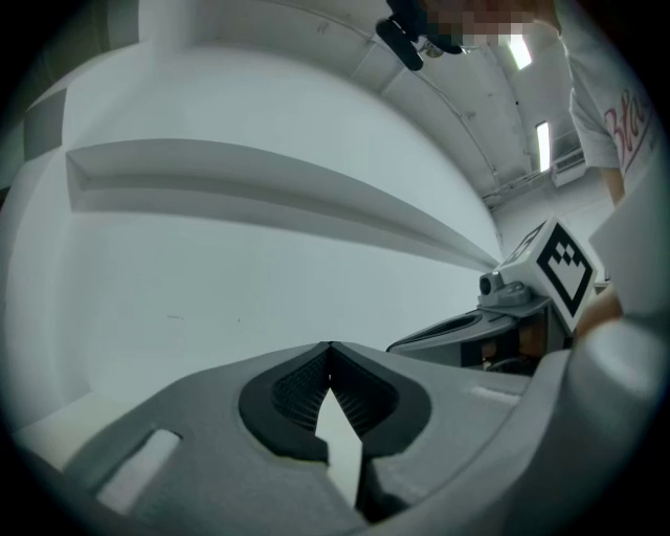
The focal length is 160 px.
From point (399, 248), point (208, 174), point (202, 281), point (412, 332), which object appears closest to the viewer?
point (202, 281)

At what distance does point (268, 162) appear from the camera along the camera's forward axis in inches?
15.38

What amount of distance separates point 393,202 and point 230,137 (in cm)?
60.3

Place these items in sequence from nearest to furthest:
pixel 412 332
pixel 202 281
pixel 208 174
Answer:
pixel 202 281, pixel 208 174, pixel 412 332

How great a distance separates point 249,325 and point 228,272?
0.16 meters

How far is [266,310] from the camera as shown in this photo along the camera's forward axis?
420 mm

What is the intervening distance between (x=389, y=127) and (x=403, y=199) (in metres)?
0.75

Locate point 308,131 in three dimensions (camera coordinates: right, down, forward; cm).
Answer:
(-9.2, -47.4, 44.9)

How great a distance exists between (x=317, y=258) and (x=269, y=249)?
160 mm

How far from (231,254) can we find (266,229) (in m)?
0.13

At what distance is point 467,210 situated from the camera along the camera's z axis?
123.7cm

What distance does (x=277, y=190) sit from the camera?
513 mm

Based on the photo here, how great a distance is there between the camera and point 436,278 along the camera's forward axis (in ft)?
2.86

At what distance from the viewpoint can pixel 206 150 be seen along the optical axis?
0.30 metres

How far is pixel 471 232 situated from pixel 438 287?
0.72 meters

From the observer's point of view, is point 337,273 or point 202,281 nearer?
point 202,281

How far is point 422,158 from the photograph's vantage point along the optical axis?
3.127 ft

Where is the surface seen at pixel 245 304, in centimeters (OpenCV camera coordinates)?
(-24.7, 10.5, 39.8)

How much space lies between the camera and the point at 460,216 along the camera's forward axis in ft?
3.32

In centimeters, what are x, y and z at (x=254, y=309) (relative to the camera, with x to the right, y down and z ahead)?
(-22.3, 12.0, 40.7)

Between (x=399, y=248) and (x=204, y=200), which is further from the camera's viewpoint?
(x=399, y=248)

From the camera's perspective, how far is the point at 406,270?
0.74 metres

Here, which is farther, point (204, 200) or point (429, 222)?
point (429, 222)
